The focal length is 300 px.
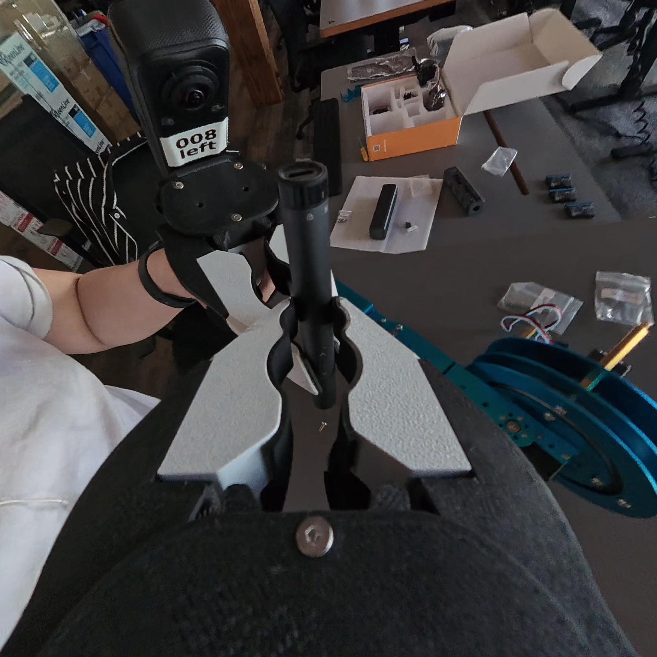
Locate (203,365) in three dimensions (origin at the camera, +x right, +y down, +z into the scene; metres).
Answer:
(-0.038, 0.011, 0.092)

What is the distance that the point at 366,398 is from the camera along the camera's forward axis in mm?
82

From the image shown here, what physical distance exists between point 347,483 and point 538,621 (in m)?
0.242

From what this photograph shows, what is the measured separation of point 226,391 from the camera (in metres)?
0.083

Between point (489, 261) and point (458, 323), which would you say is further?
point (489, 261)

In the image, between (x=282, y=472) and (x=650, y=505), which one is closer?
(x=650, y=505)

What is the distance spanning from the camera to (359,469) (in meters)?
0.074

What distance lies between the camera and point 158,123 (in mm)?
143

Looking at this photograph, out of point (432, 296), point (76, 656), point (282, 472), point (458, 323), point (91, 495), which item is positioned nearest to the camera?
point (76, 656)

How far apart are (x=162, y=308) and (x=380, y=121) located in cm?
107.6

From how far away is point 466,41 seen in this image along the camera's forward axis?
1020 millimetres

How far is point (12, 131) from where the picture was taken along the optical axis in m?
1.335

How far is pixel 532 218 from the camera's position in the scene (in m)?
0.799

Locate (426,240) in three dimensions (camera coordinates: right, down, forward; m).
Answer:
(0.265, -0.238, 0.826)

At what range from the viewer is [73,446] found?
248mm

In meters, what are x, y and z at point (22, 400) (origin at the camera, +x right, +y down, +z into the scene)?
(-0.244, 0.058, 0.233)

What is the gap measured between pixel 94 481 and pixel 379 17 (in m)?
2.181

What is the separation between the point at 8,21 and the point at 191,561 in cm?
362.6

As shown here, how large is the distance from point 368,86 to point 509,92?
49.8 cm

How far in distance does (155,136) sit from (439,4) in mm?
2094

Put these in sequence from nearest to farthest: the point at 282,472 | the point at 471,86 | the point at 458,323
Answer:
1. the point at 282,472
2. the point at 458,323
3. the point at 471,86

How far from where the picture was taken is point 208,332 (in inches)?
44.39

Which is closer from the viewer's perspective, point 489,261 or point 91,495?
point 91,495
